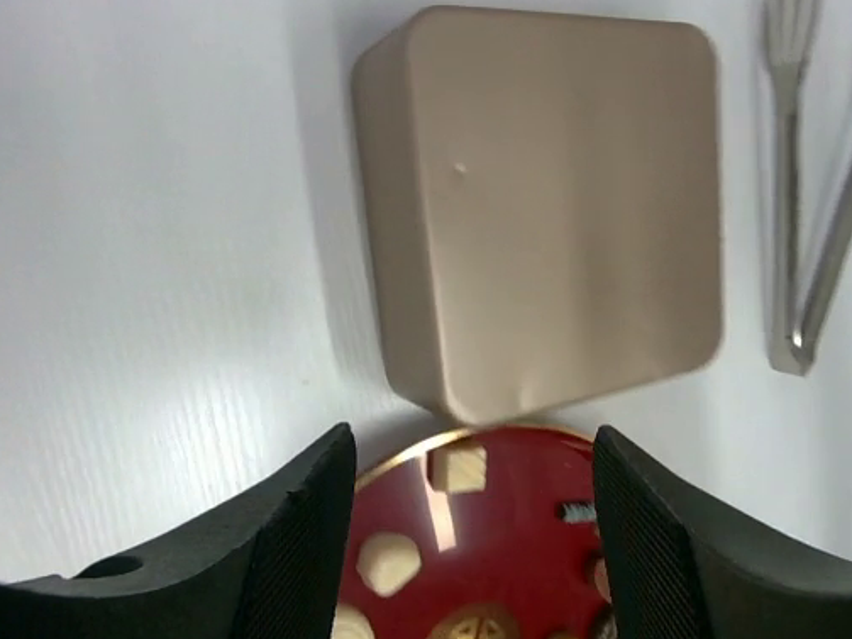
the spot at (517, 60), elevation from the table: 2.6 inches
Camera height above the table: 12.9 inches
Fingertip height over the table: 7.9 inches
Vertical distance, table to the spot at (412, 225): 2.2 inches
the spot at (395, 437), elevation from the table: 0.0 inches
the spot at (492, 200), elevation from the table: 2.6 inches
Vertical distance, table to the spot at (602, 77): 2.6 inches
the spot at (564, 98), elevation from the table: 2.6 inches
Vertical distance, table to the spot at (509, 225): 2.6 inches
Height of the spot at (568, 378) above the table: 2.6 inches
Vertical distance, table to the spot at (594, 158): 2.6 inches
